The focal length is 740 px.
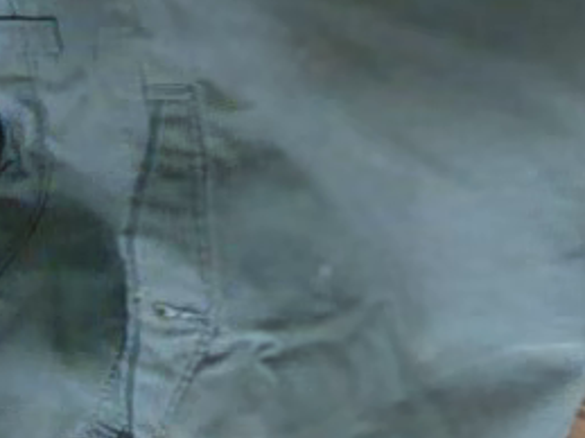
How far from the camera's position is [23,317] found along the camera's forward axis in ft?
0.89

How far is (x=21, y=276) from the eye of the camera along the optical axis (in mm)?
275

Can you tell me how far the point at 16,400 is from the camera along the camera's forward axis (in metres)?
0.27

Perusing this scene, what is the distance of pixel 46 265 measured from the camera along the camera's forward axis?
0.909ft
